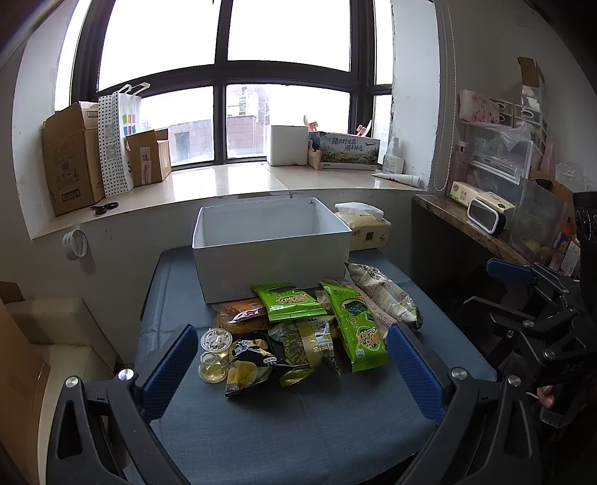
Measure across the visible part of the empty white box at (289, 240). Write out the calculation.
True size ≈ 28.1 cm
Opposite edges: (193, 256), (351, 231)
Size in pixels = √((351 − 193)² + (256 − 231)²) = 160 px
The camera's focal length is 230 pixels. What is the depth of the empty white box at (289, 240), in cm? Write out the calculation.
Distance = focal length × true size ÷ size in pixels = 230 × 28.1 ÷ 160 = 40.4 cm
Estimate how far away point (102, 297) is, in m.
0.567
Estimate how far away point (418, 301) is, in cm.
42.6
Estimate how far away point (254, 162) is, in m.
1.023
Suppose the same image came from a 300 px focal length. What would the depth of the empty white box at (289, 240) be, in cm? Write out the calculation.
Distance = focal length × true size ÷ size in pixels = 300 × 28.1 ÷ 160 = 52.7 cm
